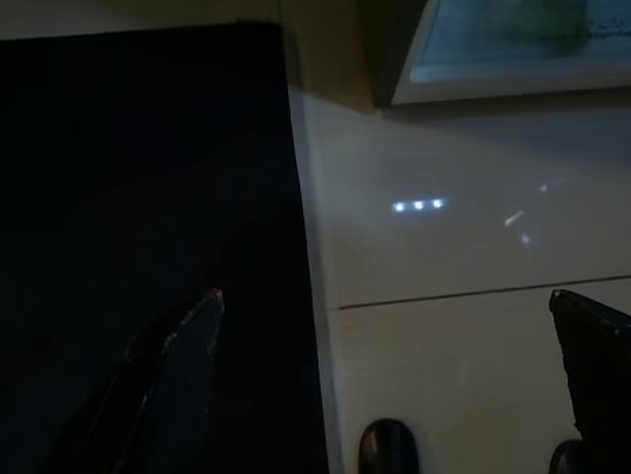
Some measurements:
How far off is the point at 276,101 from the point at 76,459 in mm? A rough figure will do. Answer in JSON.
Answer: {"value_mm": 671}
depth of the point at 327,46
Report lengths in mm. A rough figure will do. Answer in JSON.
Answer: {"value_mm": 726}
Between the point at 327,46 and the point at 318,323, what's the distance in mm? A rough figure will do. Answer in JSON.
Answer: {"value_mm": 359}
